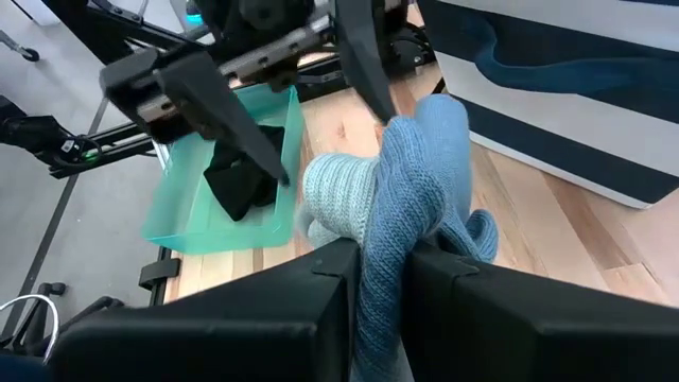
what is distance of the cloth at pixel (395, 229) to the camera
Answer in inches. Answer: ~3.6 in.
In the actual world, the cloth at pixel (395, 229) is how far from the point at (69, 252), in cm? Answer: ~217.2 cm.
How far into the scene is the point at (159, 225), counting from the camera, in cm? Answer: ~45.7 cm.
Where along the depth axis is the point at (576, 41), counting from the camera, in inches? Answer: ~8.7 in.
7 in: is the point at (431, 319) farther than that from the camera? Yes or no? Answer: No.
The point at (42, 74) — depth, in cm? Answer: ~302.3 cm.
